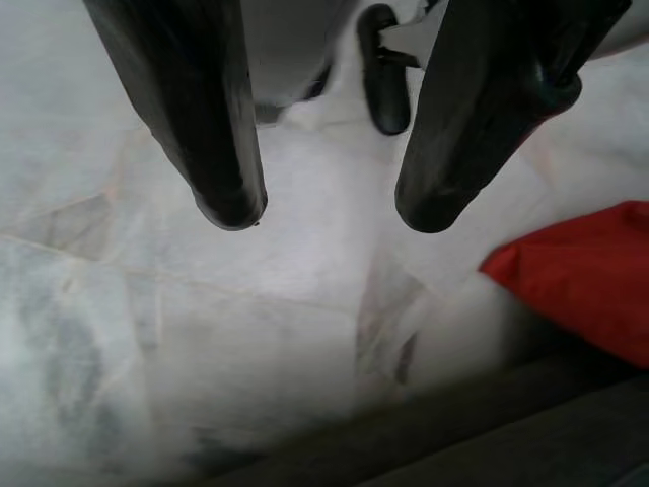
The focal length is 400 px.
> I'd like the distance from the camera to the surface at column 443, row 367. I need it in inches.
about 29.3 inches
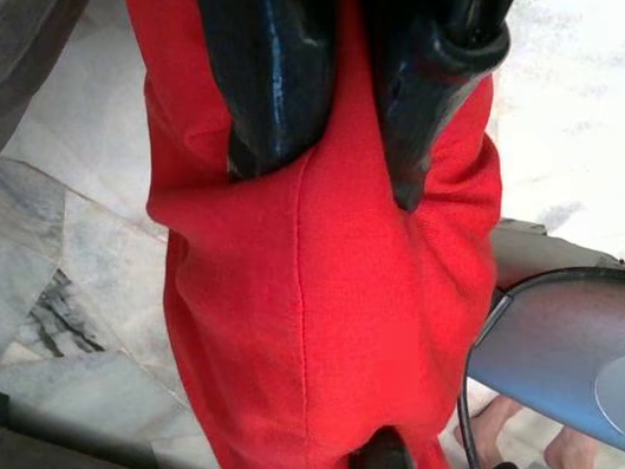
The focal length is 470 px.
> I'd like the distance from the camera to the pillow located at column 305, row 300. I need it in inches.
about 2.7 inches
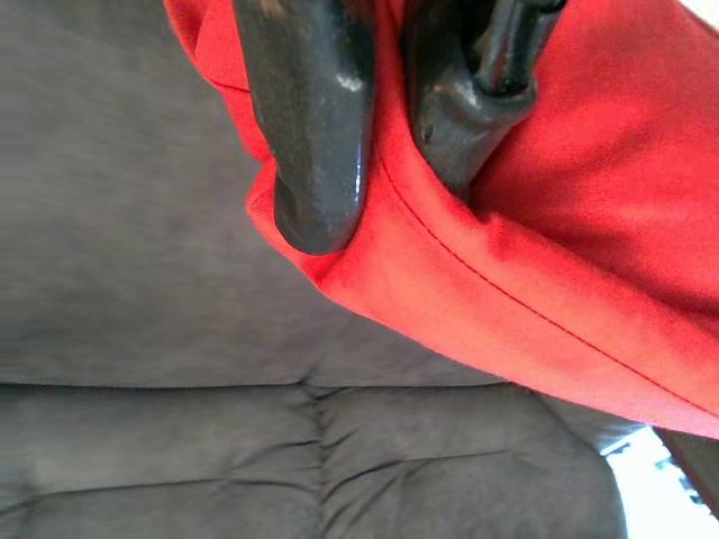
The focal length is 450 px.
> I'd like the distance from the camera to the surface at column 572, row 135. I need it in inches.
about 3.3 inches
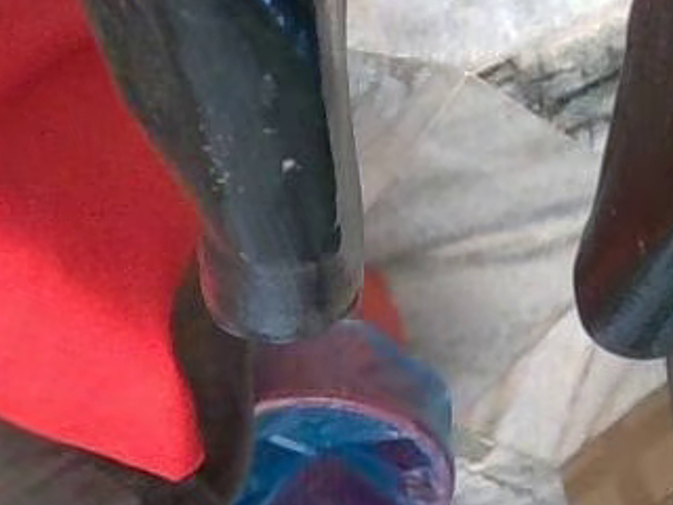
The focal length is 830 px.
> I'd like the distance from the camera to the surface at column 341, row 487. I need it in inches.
about 34.5 inches
